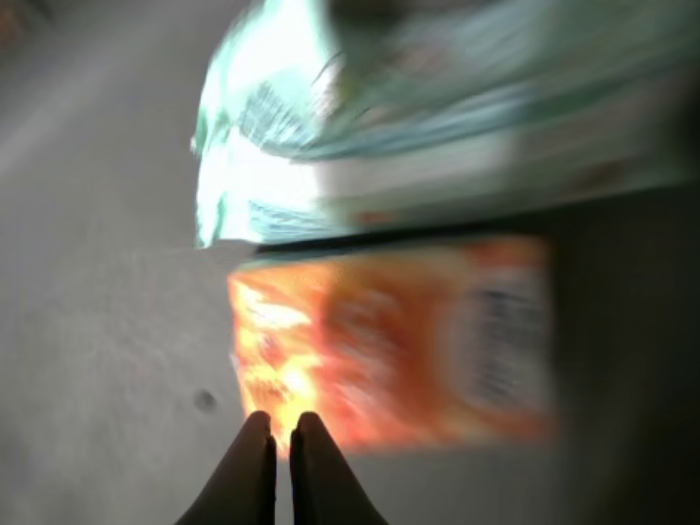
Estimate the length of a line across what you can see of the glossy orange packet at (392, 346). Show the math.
Real size: about 4.9 cm
Edges: (385, 247), (400, 449)
Apparent size = sqrt((400 - 385)^2 + (449 - 247)^2) = 203 px
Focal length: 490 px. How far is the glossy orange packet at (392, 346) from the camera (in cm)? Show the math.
Depth = focal length * real size / apparent size = 490 * 4.9 / 203 = 11.8 cm
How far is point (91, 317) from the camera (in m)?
0.15
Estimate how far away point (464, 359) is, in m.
0.11
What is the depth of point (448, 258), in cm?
11.2
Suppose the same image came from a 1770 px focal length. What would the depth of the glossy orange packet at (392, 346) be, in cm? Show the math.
Depth = focal length * real size / apparent size = 1770 * 4.9 / 203 = 42.7 cm
